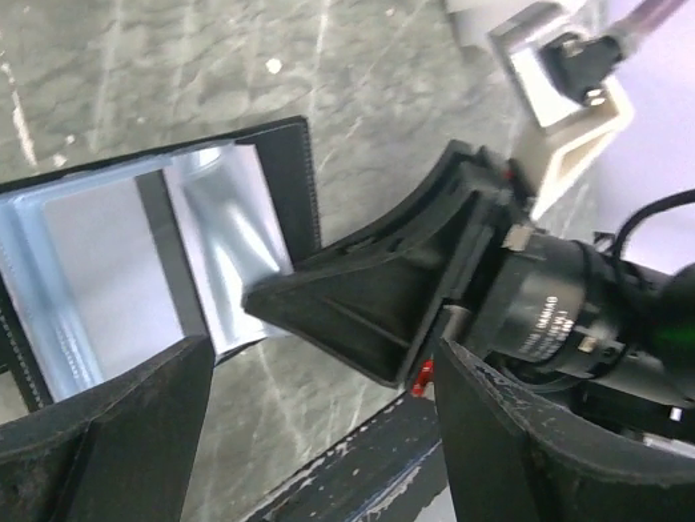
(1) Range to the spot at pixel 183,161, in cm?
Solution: 21
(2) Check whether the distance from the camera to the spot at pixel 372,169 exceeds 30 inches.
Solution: No
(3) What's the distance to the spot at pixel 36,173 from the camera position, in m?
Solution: 0.18
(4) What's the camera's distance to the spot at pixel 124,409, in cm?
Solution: 10
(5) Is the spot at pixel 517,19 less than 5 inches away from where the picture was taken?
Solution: No
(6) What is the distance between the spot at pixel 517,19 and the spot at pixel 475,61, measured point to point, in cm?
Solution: 21
